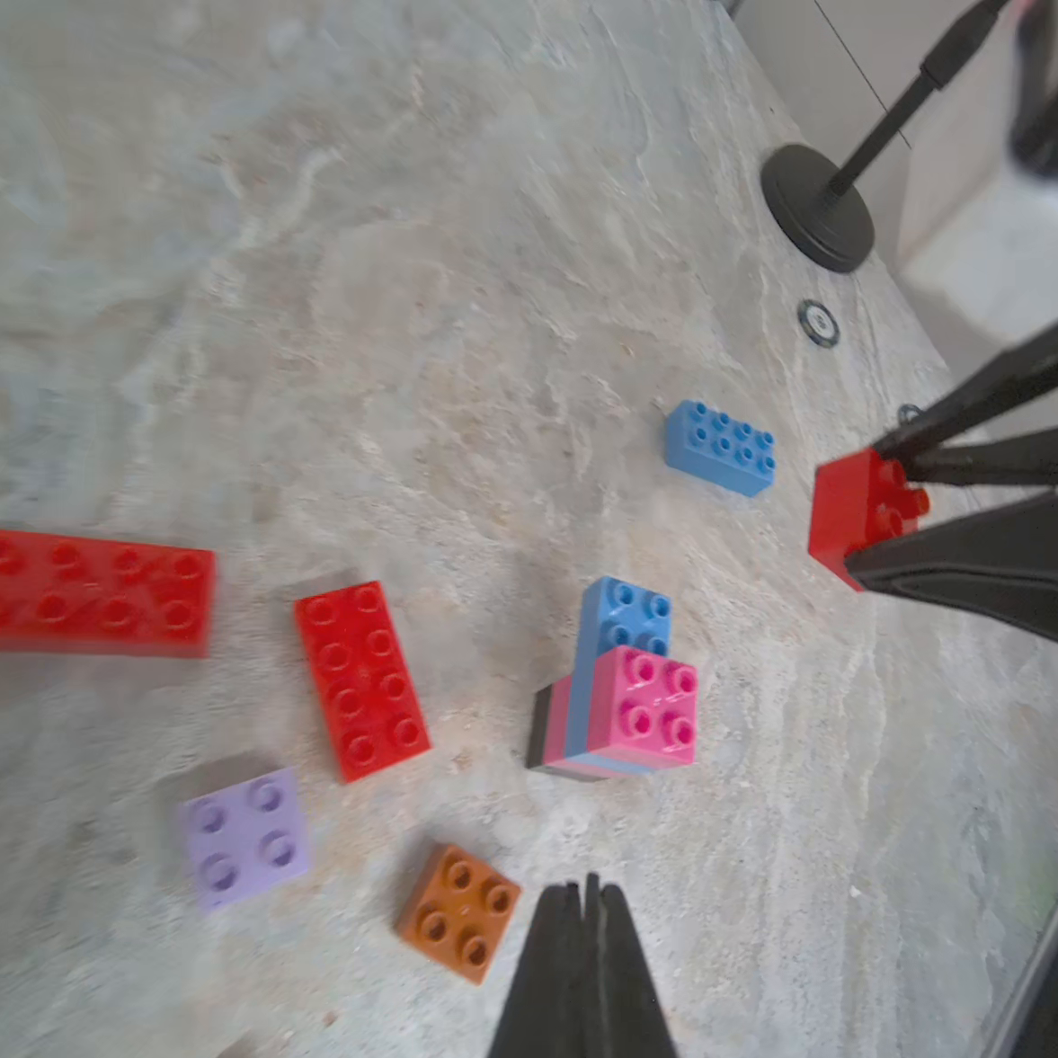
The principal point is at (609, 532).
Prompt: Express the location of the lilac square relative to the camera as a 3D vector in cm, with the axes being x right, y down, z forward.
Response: -10.2, 7.6, 18.1

